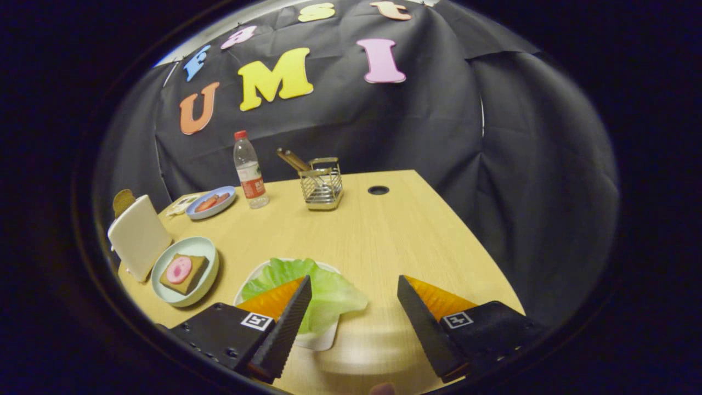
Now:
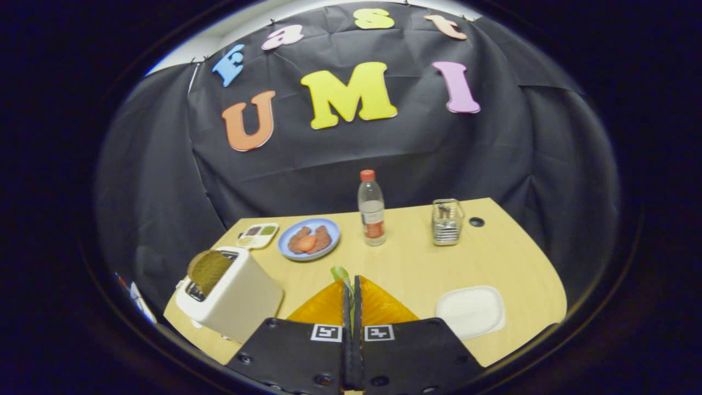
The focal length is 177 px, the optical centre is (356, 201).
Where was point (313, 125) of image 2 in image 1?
[242, 107]
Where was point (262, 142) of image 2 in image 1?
[203, 126]
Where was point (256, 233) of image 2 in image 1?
[183, 203]
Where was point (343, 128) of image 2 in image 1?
[265, 108]
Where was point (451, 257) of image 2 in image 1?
[314, 222]
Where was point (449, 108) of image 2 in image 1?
[367, 80]
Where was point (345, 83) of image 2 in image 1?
[271, 69]
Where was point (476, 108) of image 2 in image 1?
[400, 78]
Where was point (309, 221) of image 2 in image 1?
[220, 190]
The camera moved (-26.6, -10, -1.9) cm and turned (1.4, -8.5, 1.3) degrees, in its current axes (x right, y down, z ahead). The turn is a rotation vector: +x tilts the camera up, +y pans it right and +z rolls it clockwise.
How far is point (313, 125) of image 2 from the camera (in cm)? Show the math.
In image 1: (242, 107)
Lens distortion: too large to triangulate
Depth ≈ 66.4 cm
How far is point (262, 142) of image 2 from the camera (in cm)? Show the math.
In image 1: (203, 126)
Lens distortion: too large to triangulate
Depth ≈ 69.2 cm
